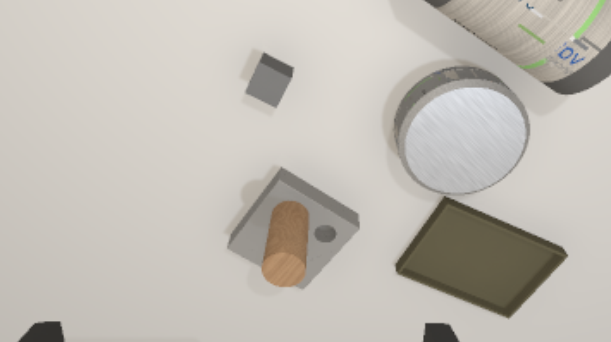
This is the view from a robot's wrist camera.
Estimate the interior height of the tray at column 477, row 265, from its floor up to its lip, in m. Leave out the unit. 0.01
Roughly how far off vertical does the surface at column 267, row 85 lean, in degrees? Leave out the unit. 90
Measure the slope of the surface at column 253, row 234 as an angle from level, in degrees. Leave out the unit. 1
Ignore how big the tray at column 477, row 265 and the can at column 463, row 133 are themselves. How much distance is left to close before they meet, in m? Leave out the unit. 0.02
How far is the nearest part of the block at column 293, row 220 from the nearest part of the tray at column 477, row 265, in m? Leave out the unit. 0.05
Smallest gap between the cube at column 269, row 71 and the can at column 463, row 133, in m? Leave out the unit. 0.08
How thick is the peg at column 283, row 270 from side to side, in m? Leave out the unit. 0.03
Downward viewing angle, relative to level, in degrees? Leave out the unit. 61
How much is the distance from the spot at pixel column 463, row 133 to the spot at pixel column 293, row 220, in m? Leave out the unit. 0.13
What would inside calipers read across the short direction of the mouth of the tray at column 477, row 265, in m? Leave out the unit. 0.07
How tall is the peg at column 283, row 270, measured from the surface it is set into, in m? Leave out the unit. 0.06
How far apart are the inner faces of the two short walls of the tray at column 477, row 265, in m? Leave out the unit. 0.11
